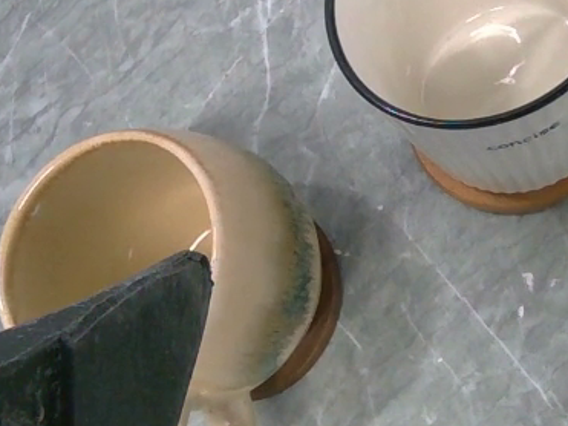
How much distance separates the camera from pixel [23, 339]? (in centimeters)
That's 10.3 cm.
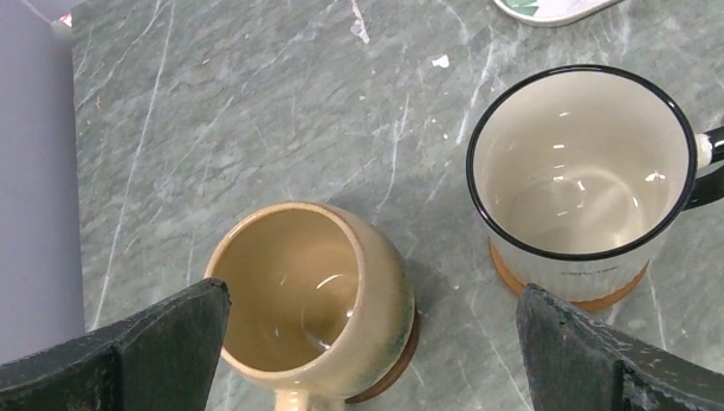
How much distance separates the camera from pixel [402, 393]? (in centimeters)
That's 29.4 cm.
